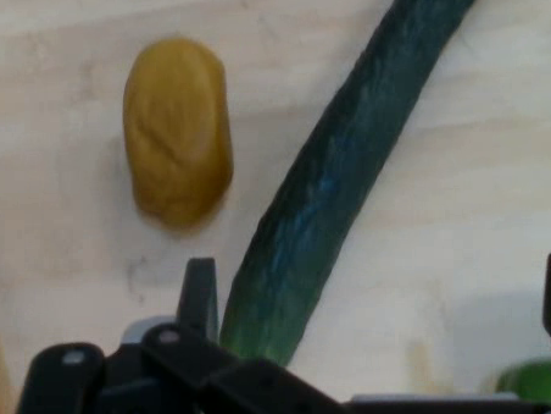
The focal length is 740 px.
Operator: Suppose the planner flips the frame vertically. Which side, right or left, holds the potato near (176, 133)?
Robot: Left
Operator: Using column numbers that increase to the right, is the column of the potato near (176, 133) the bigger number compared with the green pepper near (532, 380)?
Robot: No
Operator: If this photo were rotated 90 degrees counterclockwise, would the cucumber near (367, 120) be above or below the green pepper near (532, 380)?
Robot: Below
